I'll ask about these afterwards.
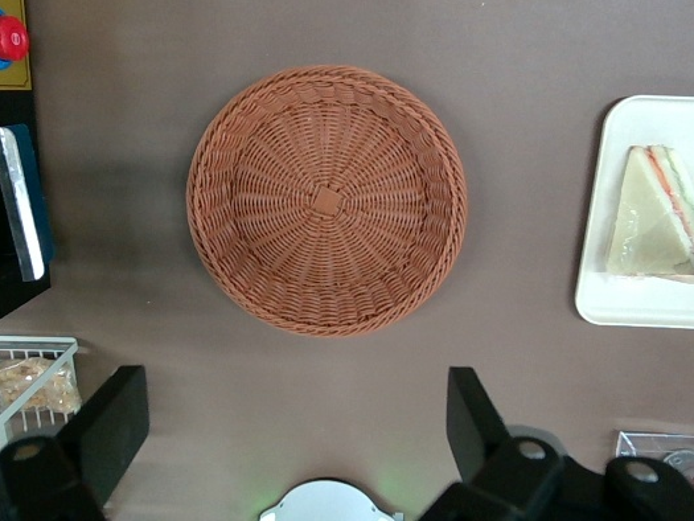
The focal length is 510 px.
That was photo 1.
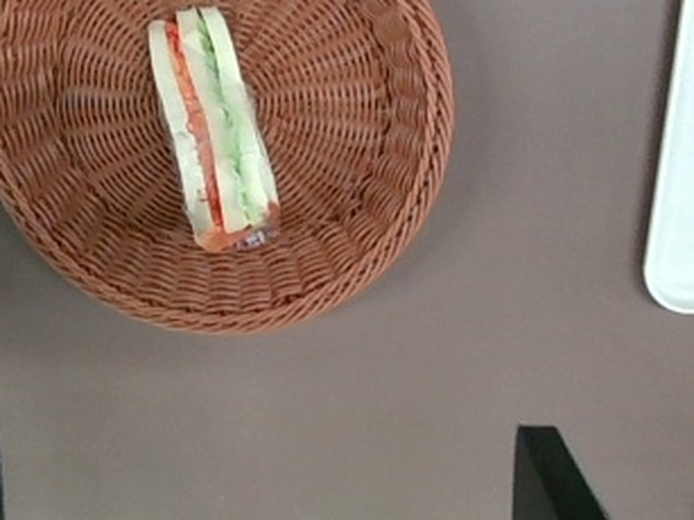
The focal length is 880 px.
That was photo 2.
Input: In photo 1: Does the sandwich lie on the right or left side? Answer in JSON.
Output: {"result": "right"}
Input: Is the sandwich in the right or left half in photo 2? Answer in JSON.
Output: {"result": "left"}
